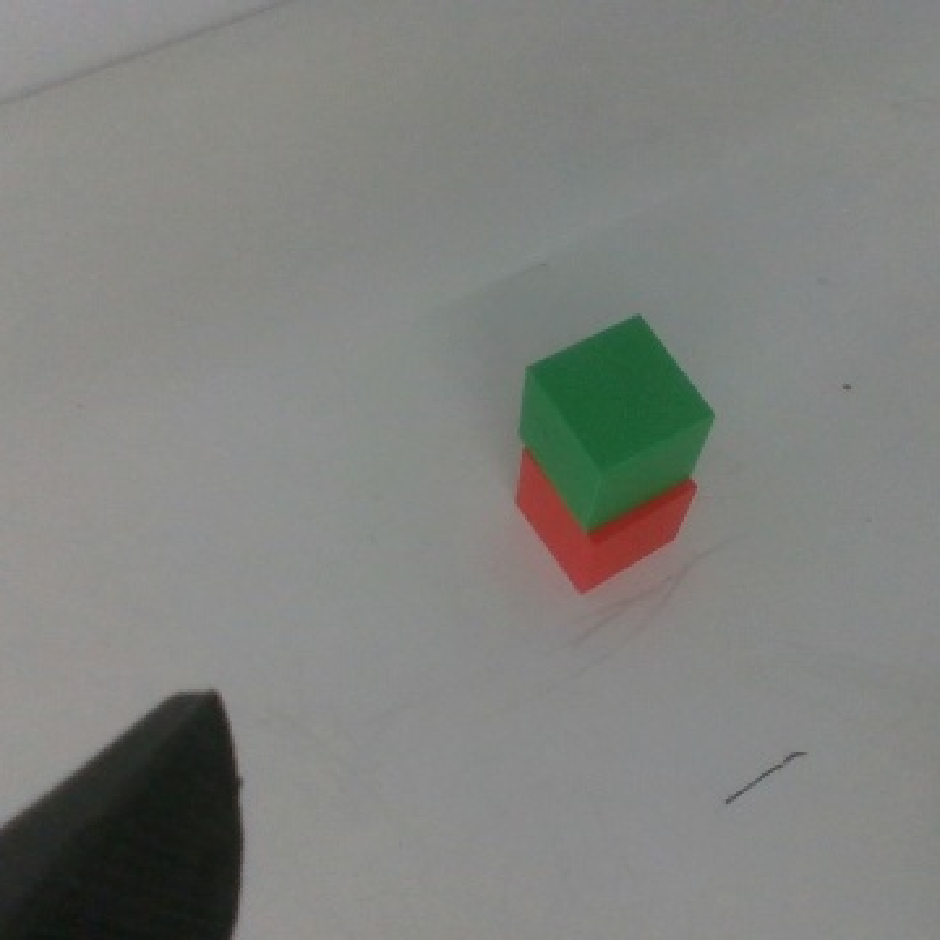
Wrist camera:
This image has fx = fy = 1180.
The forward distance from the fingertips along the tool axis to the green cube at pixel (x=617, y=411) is 28.9 centimetres.
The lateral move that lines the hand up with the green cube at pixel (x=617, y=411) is 1.4 centimetres right.
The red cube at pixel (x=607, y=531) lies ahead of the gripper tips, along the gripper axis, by 30.9 centimetres.
